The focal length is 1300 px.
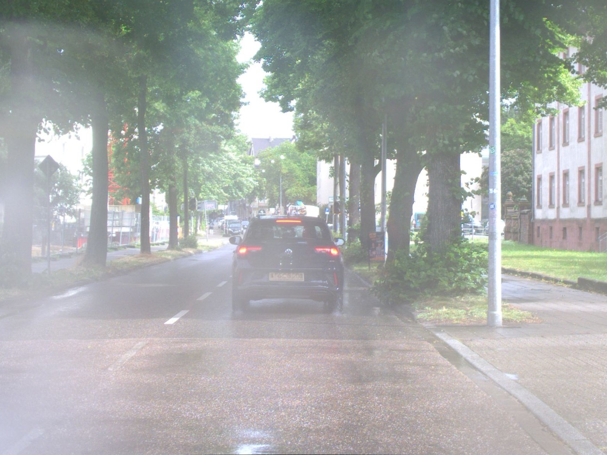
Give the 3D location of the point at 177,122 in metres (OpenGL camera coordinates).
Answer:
(-5.98, 4.96, -61.73)

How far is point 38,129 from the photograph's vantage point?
87.5 ft

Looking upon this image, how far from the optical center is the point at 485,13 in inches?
838

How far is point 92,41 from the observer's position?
2929cm

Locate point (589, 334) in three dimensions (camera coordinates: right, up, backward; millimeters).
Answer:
(3440, -1279, -15676)

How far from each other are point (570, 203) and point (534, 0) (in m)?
52.5

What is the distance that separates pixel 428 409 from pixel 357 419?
88cm

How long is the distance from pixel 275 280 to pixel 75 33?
39.4 ft

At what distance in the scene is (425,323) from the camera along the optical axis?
60.0 feet

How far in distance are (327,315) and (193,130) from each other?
44042 millimetres

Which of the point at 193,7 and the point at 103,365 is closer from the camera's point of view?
the point at 103,365

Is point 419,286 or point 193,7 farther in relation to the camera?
point 193,7

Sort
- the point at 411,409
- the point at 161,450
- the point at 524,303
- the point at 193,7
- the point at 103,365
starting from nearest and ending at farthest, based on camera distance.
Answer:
the point at 161,450 < the point at 411,409 < the point at 103,365 < the point at 524,303 < the point at 193,7

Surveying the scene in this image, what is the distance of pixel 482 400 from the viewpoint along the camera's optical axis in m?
10.2

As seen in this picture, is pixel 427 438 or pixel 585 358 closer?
pixel 427 438

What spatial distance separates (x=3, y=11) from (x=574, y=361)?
17270 mm

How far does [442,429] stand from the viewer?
8.96 m

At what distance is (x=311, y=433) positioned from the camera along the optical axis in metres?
8.90

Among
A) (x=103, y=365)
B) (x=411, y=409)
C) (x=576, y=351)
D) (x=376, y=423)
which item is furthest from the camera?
(x=576, y=351)

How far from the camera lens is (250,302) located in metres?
19.7

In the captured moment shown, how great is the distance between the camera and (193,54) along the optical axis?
40.5m

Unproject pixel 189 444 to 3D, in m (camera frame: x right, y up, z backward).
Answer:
(-0.73, -1.39, -8.36)

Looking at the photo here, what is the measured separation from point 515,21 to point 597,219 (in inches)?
1828
